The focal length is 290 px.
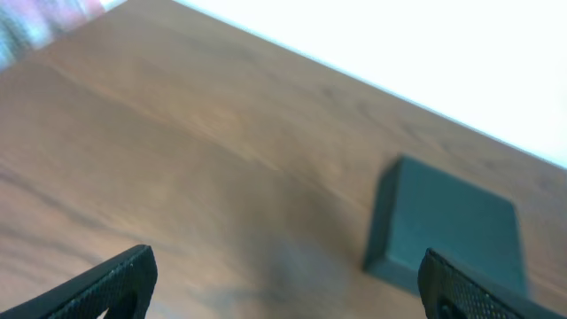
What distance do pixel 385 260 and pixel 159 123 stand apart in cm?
41.1

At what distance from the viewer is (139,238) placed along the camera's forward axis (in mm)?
377

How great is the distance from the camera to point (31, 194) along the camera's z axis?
376 millimetres

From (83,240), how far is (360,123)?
512 mm

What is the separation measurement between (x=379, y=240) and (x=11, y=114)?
1.901 feet

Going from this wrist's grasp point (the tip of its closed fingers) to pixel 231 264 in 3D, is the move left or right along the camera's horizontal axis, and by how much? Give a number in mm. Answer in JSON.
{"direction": "left", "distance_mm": 72}

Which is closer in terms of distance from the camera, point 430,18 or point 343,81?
point 430,18

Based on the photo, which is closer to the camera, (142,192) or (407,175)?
(142,192)

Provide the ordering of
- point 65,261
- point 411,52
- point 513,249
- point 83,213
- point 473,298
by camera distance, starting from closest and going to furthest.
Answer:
point 473,298 < point 65,261 < point 83,213 < point 513,249 < point 411,52

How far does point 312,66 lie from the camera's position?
68.2 cm

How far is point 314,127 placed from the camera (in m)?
0.569

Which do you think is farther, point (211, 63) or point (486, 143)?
point (486, 143)

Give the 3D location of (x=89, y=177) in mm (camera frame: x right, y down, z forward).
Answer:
(-280, 25, 407)

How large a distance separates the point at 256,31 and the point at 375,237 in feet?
1.831

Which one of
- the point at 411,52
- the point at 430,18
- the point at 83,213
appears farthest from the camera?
the point at 411,52

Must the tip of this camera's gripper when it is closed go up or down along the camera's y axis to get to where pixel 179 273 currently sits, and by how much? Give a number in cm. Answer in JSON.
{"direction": "down", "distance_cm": 11.1}

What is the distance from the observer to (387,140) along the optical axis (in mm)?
596

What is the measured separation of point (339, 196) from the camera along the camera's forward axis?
490mm

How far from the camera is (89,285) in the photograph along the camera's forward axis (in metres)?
0.066

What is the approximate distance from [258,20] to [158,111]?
1.174 feet

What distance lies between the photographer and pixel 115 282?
7.4 cm

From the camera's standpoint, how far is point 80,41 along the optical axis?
552mm

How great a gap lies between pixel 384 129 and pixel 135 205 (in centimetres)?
48.7

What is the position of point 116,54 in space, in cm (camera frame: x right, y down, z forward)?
(-32.9, -20.5, 55.5)

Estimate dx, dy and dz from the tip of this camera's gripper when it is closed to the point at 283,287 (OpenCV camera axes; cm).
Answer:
(-0.3, 13.8, 29.1)

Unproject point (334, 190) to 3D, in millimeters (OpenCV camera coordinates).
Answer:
(83, 52, 495)

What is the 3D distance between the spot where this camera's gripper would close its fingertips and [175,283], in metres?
0.320
